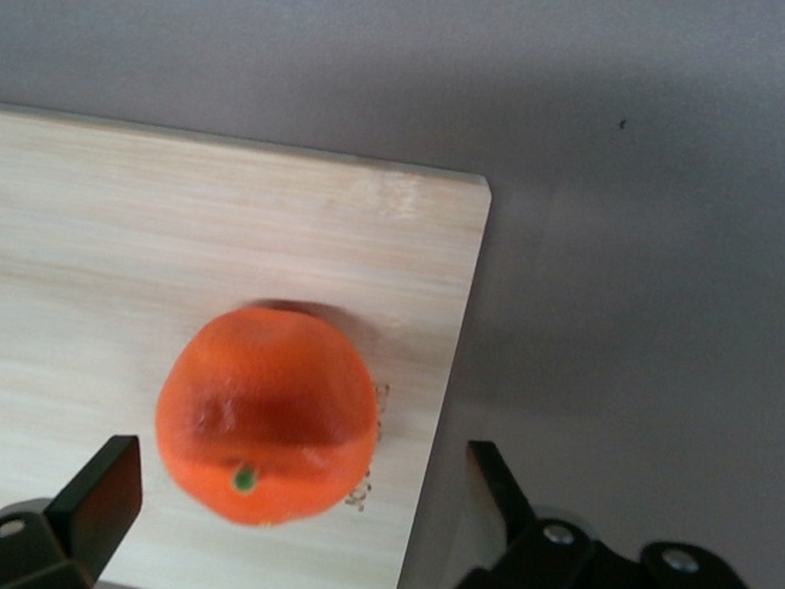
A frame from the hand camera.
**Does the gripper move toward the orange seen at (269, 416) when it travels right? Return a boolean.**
false

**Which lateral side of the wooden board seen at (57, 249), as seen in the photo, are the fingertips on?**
right

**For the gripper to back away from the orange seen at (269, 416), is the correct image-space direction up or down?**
down

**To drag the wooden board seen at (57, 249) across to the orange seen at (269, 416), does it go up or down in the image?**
down

